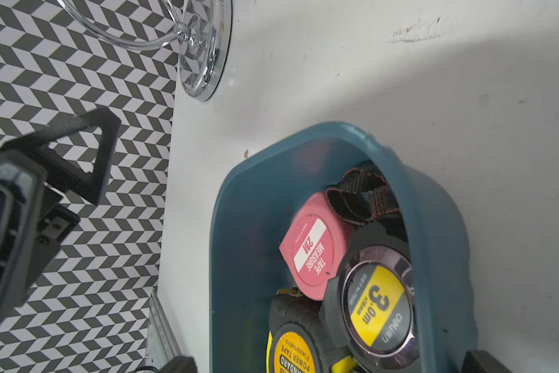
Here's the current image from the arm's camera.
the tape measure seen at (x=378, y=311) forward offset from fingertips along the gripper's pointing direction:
1.2 inches
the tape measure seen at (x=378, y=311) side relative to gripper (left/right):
Right
